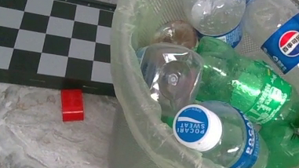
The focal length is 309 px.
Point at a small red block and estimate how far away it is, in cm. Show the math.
Position in the image: (72, 105)
Edge pixels: (71, 89), (73, 121)
Size in pixels = sqrt((73 - 71)^2 + (121 - 89)^2) = 32 px
Physical size: about 5.2 cm
Depth = focal length * physical size / size in pixels = 309 * 5.2 / 32 = 50.2 cm
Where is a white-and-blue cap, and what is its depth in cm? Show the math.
Position in the image: (208, 133)
Edge pixels: (175, 116), (221, 139)
Size in pixels = sqrt((221 - 175)^2 + (139 - 116)^2) = 51 px
Physical size: about 3.6 cm
Depth = focal length * physical size / size in pixels = 309 * 3.6 / 51 = 21.8 cm
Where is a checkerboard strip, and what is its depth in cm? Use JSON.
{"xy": [16, 22], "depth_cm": 49.6}
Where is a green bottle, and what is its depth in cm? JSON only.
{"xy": [251, 87], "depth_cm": 30.2}
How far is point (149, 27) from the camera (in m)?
0.344
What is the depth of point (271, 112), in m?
0.317
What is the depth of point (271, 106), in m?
0.312
